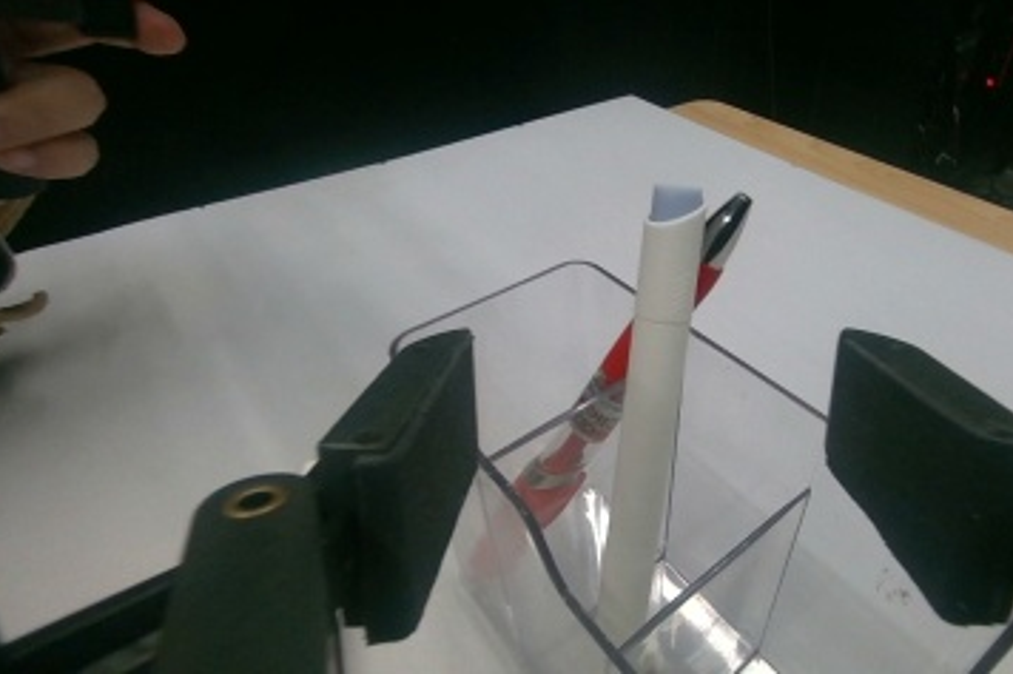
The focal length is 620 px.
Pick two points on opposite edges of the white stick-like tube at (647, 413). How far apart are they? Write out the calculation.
Physical size ~ 1.2 cm
Endpoints: (623, 410), (676, 417)
Apparent size = sqrt((676 - 623)**2 + (417 - 410)**2) = 53 px
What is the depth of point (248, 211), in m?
0.430
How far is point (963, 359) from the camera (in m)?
0.294
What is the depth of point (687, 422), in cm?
16.7
